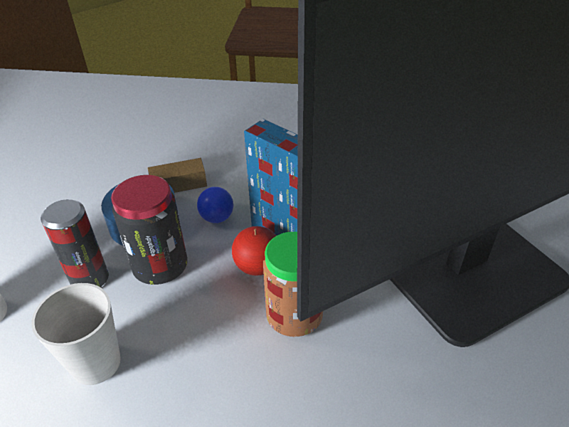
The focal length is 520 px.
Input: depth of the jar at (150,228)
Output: 657 mm
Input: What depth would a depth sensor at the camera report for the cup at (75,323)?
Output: 632 mm
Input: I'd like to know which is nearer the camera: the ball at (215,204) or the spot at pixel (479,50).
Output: the spot at pixel (479,50)
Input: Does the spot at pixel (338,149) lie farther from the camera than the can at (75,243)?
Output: no
